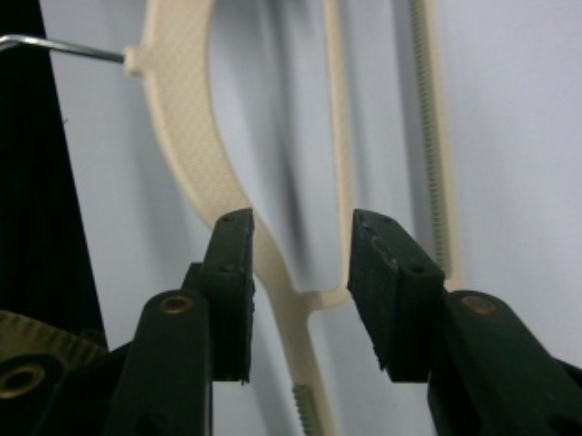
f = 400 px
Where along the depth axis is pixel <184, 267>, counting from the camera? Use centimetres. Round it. 18
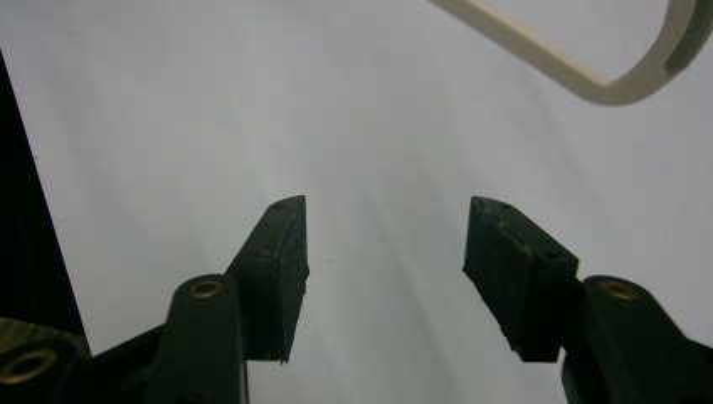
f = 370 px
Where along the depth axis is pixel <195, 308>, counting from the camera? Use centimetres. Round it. 6
